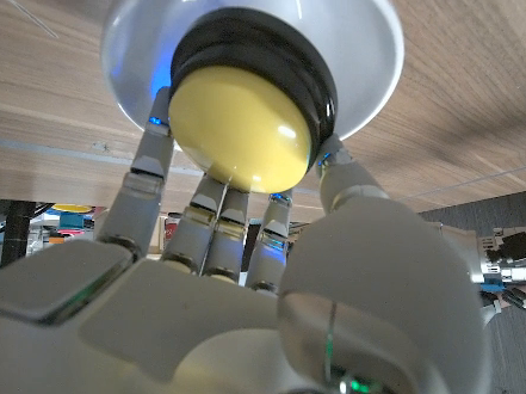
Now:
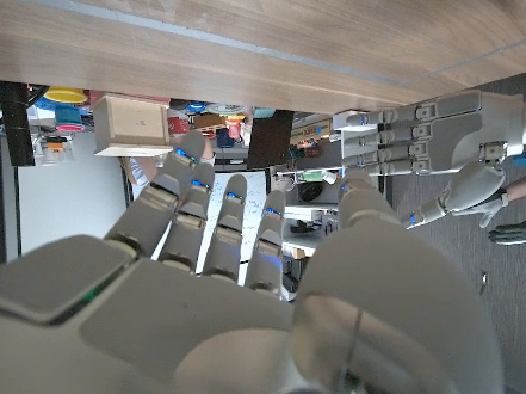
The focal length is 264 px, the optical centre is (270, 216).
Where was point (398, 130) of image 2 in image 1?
hidden
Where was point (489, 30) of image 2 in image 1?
[451, 171]
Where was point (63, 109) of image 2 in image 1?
[68, 215]
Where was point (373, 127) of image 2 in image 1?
hidden
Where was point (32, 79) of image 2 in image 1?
[42, 199]
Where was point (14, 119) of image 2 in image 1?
[15, 232]
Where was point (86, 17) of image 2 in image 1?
[96, 162]
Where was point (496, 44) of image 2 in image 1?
[461, 180]
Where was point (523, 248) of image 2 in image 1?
out of view
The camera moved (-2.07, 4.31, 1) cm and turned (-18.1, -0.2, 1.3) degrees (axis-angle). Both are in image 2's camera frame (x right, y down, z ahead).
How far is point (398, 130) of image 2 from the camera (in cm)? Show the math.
In image 1: hidden, so can't triangulate
Estimated depth ≈ 35.0 cm
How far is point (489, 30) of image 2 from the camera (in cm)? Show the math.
In image 1: (451, 171)
Lens distortion: small, but non-square pixels can throw off triangulation
Estimated depth ≈ 39.7 cm
